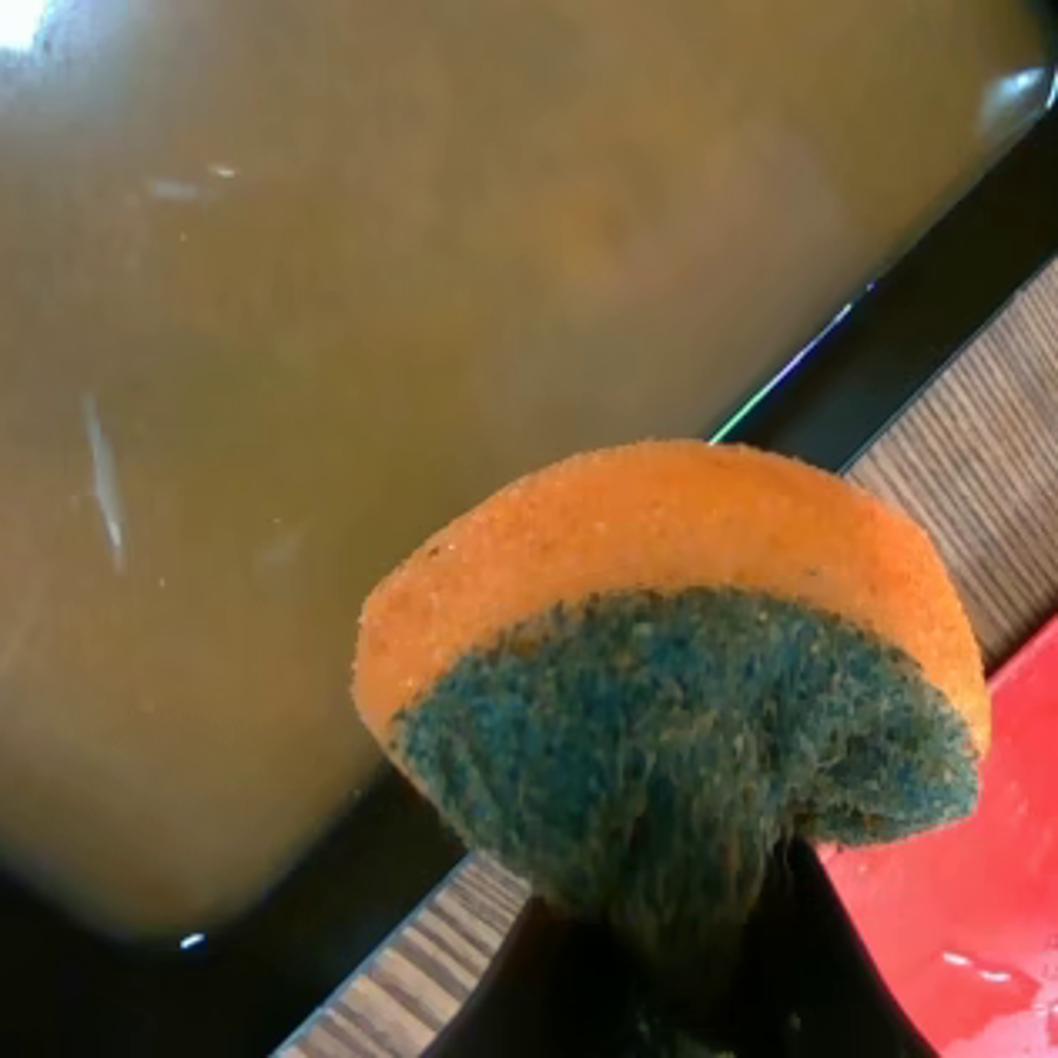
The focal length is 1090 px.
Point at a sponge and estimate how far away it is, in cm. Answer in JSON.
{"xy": [671, 688], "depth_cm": 7.0}
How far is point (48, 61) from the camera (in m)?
0.166
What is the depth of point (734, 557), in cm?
7.1
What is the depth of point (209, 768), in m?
0.195
